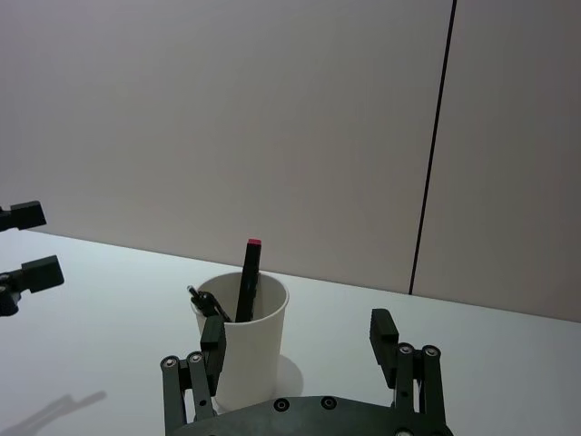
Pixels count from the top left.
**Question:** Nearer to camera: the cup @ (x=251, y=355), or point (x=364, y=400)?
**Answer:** the cup @ (x=251, y=355)

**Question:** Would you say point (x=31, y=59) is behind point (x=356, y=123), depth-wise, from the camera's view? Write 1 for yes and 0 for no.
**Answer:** 1

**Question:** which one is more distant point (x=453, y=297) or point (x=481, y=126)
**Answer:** point (x=453, y=297)

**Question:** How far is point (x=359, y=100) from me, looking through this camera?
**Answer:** 46.5 cm

